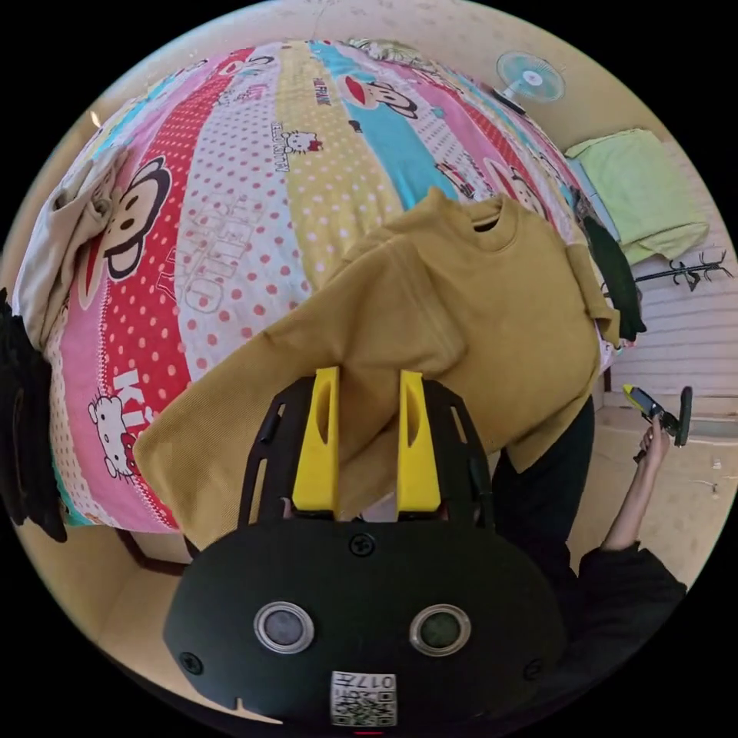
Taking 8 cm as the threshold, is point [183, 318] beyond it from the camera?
Yes.
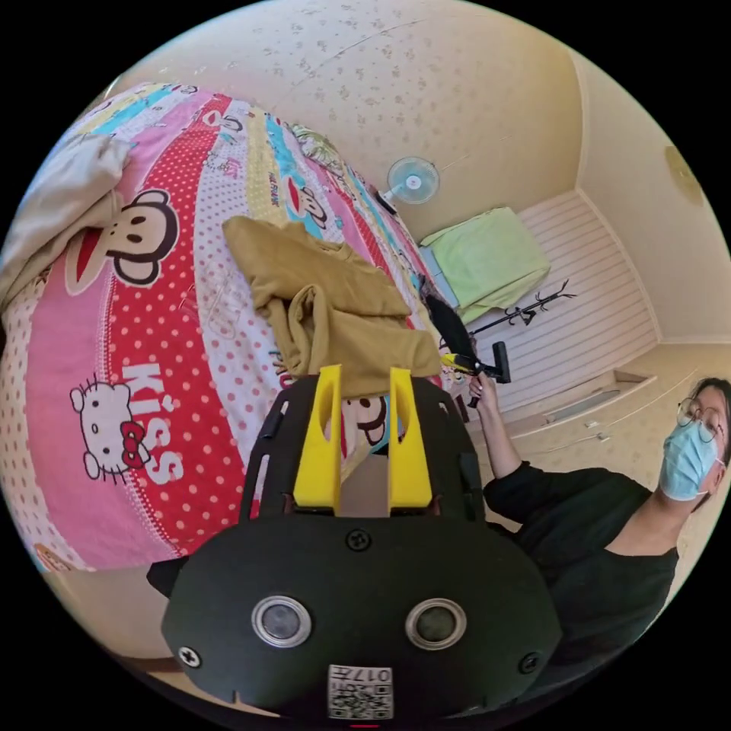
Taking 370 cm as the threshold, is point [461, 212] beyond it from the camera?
No.
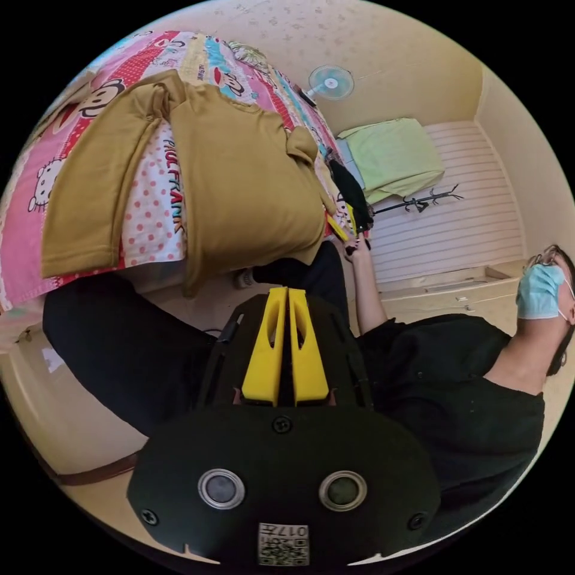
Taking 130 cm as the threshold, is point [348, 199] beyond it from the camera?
No.
